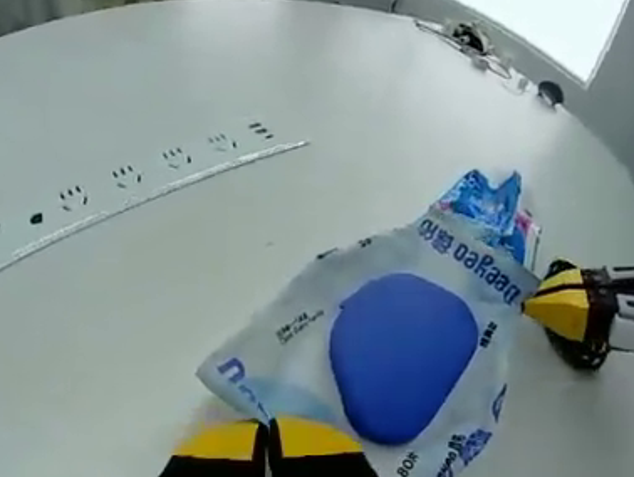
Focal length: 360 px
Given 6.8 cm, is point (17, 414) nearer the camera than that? Nope.
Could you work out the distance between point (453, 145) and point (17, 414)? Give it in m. Estimated: 0.472 m.
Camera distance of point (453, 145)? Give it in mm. About 405 mm from the camera.
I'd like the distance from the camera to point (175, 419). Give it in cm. Maybe 13.3 cm.
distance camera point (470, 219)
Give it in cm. About 27.3 cm from the camera.
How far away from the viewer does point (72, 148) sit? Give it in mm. Approximately 226 mm.
